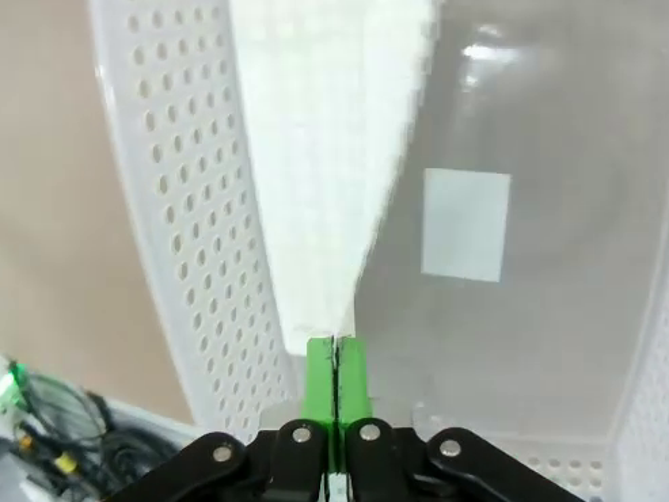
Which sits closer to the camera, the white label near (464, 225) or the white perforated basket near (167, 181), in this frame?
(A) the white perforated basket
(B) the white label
(A)
